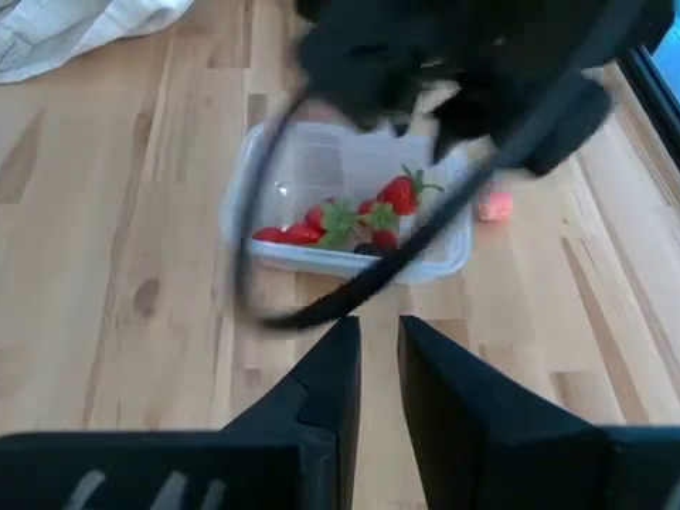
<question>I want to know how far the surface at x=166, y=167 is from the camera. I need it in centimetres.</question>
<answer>The range from the camera to the surface at x=166, y=167 is 39.9 cm.</answer>
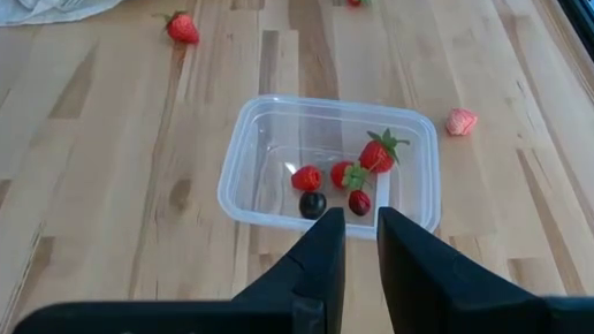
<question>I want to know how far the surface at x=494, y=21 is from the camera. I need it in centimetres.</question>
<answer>The range from the camera to the surface at x=494, y=21 is 46.4 cm.</answer>
